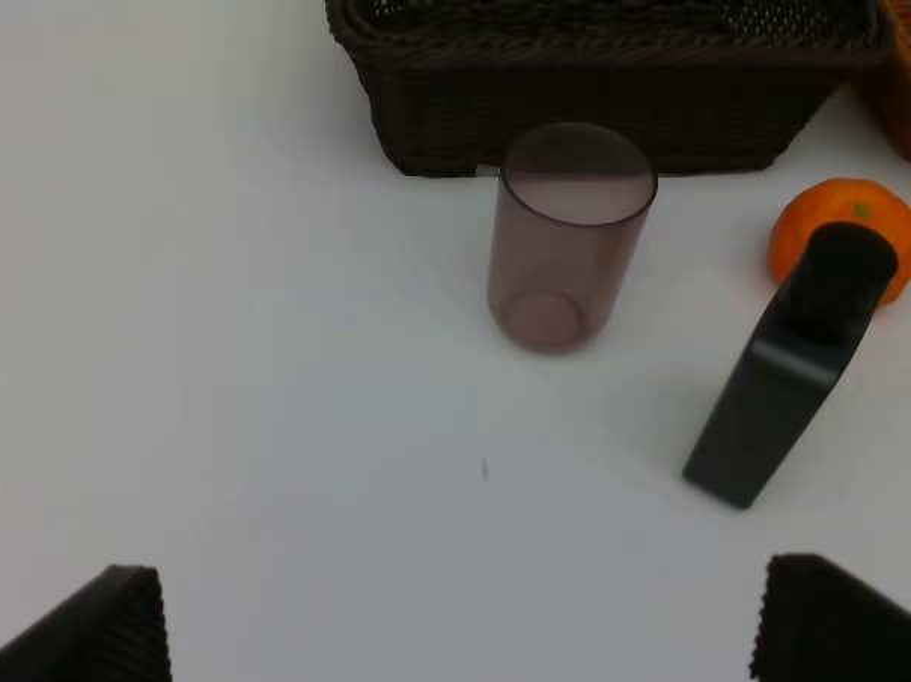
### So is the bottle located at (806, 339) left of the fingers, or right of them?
The answer is right.

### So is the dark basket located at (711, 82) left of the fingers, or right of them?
The answer is right.

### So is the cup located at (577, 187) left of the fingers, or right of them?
The answer is right.

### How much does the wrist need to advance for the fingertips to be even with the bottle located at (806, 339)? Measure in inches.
Still 8.3 in.

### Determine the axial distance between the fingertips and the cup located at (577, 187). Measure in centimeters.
Approximately 30.3 cm.

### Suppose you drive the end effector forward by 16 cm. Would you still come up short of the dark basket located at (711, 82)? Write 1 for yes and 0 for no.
1

